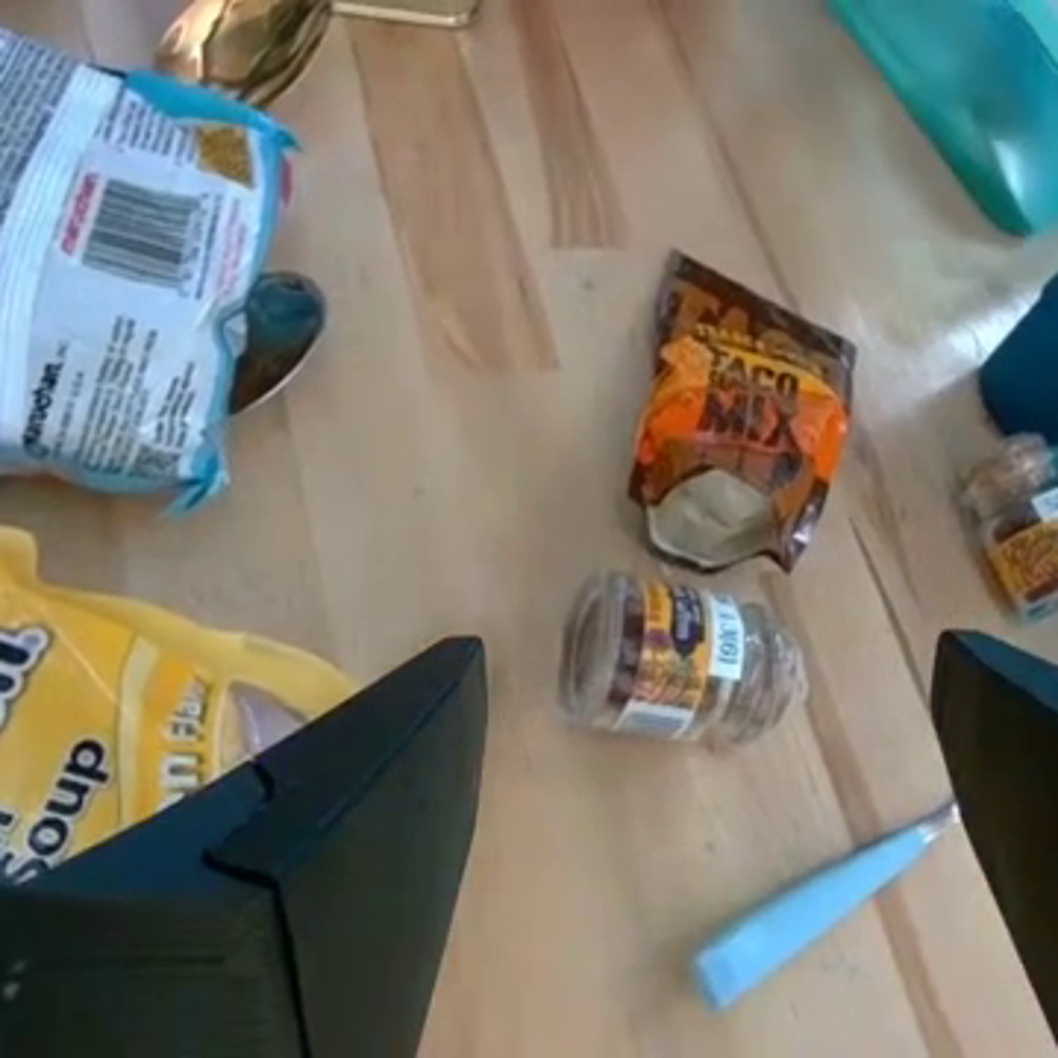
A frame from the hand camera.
Query: hey which is further back, the small jar or the orange snack packet located at <736, 436>
Result: orange snack packet
Query: What width must the gripper clear to close on the small jar? I need it in inches.
Result: 1.5
Query: Camera-wise, the yellow ramen packet located at <1, 753> or the blue-handled spoon, which is closer?
Result: yellow ramen packet
Query: How much does the small jar measure along its longest side? I need it in inches.
Result: 2.5
